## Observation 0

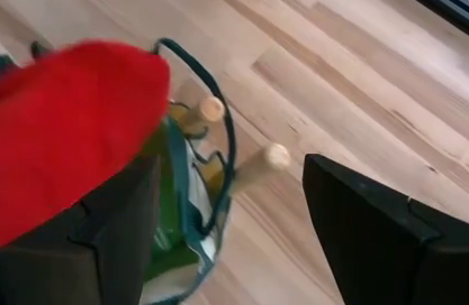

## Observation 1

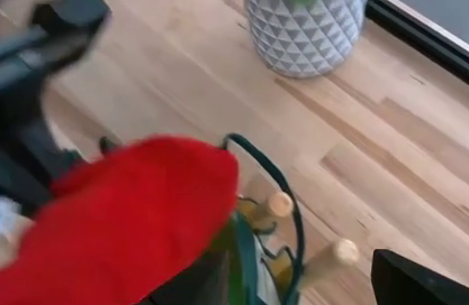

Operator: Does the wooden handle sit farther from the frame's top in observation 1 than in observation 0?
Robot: Yes.
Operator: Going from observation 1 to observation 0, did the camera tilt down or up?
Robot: Down.
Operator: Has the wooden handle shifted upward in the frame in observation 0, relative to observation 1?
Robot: Yes.
